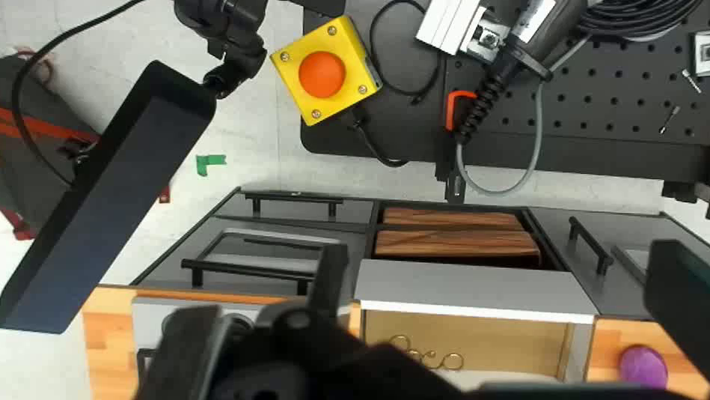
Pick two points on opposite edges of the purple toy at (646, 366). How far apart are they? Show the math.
Physical size ≈ 6.6 cm
Edge pixels: (619, 363), (667, 369)
Apparent size = √((667 - 619)² + (369 - 363)²) = 48 px
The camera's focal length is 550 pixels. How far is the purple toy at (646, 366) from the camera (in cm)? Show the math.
Depth = focal length · physical size / apparent size = 550 · 6.6 / 48 = 75.6 cm
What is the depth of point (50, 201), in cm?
122.5
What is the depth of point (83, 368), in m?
1.55
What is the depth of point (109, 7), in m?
1.23
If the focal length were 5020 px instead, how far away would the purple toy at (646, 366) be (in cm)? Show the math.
Depth = focal length · physical size / apparent size = 5020 · 6.6 / 48 = 690.2 cm
